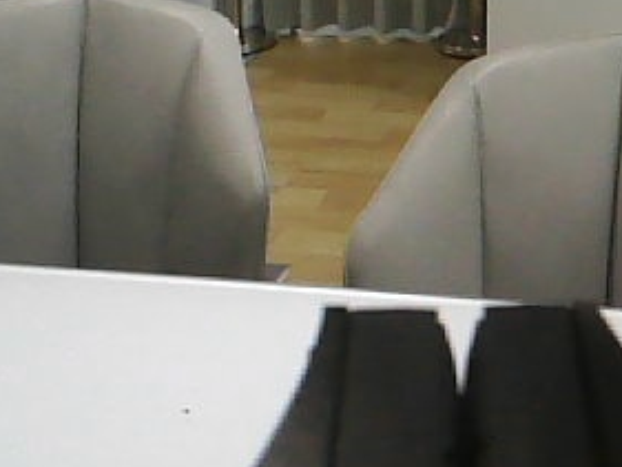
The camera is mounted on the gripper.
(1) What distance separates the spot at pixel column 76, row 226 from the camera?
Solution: 132.2 centimeters.
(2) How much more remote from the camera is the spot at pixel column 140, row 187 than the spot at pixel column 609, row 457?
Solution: 117.3 centimeters.
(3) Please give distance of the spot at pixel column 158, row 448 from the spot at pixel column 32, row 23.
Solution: 66.8 centimeters.
